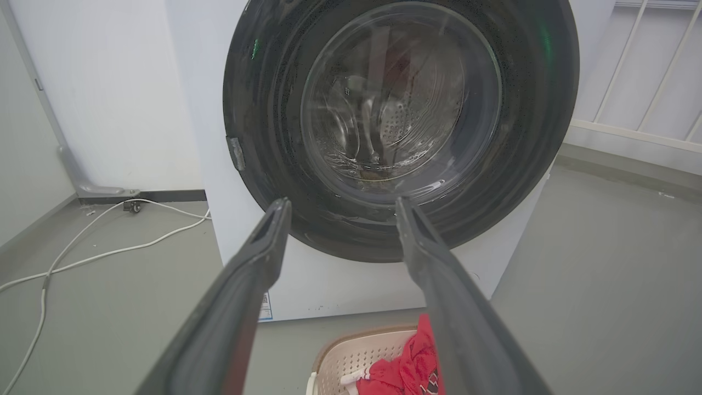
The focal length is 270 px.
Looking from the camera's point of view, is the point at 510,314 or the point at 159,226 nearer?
the point at 510,314

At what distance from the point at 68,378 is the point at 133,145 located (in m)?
0.755

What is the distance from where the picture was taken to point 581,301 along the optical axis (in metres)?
0.687

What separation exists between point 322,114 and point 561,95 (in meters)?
0.354

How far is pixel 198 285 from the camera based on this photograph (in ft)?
2.348

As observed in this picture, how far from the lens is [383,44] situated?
1.263 ft

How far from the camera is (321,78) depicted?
0.386m

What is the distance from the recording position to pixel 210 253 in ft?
2.736

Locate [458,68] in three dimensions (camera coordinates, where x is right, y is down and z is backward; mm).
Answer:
(166, -186, -411)

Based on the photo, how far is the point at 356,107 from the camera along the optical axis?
44.2 cm

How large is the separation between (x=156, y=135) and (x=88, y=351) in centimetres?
70.1

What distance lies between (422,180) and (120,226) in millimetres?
1060

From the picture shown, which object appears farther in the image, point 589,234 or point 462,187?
point 589,234

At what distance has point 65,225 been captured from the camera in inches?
36.15

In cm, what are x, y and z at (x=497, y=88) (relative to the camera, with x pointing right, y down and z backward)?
(21.9, -15.1, -39.8)

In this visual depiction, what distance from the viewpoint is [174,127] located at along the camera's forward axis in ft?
3.130

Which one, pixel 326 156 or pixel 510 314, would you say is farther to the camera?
pixel 510 314

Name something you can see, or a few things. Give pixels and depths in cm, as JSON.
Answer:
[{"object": "basket", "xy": [356, 356], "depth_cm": 49.2}, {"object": "railing", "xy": [631, 72], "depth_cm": 130.4}]
